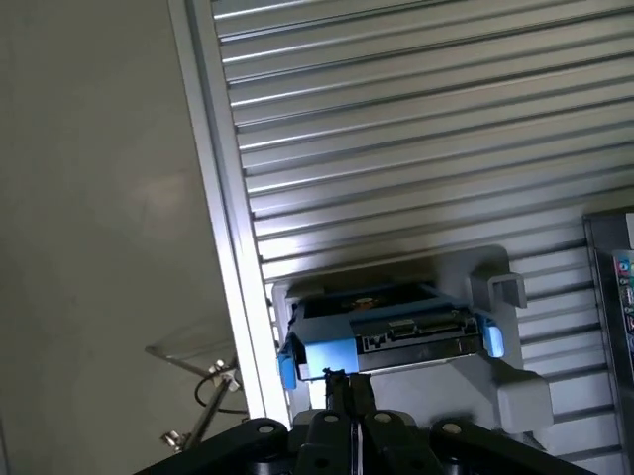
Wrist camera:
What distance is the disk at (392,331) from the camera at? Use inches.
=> Approximately 8.1 inches
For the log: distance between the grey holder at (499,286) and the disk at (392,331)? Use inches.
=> Approximately 7.1 inches
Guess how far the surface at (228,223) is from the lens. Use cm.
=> Approximately 35.9 centimetres
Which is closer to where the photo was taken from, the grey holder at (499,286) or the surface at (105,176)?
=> The grey holder at (499,286)
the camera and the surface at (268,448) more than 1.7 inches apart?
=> Yes
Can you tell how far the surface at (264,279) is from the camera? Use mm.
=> Approximately 358 millimetres
